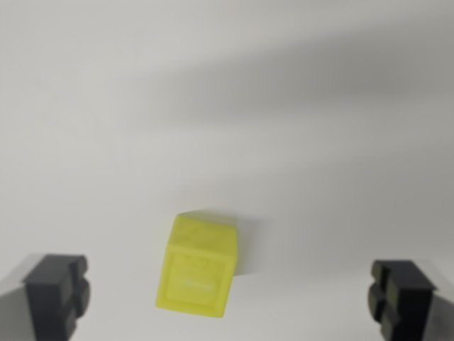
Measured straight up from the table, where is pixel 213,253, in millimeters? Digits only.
49
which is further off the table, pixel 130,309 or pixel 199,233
pixel 199,233
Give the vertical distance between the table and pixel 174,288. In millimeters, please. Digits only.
56
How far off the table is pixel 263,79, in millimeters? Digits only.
0
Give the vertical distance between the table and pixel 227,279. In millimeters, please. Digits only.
48
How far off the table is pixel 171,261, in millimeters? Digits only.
56
